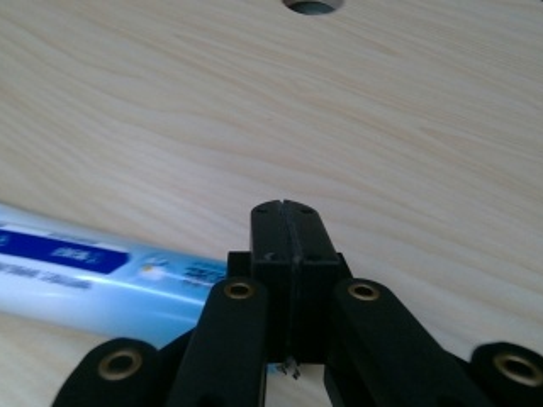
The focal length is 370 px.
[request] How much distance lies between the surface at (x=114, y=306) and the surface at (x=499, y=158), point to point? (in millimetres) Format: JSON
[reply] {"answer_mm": 208}
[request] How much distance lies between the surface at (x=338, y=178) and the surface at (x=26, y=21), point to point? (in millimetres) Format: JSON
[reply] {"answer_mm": 260}
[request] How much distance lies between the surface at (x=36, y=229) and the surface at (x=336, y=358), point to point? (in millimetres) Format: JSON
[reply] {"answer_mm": 144}
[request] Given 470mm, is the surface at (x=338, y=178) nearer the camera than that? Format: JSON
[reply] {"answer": true}
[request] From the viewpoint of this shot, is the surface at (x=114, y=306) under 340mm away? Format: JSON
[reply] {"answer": true}
